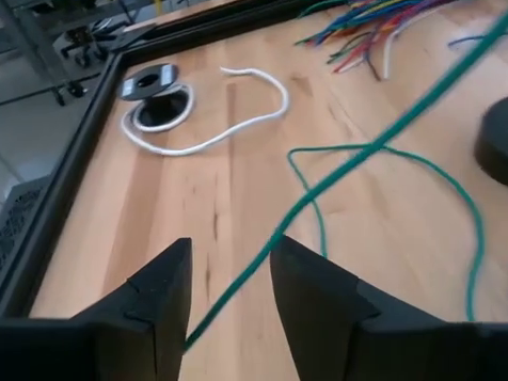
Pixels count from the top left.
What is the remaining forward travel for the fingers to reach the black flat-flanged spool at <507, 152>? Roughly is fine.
Roughly 0.09m ahead of the tips.
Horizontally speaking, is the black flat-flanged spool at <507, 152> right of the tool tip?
yes
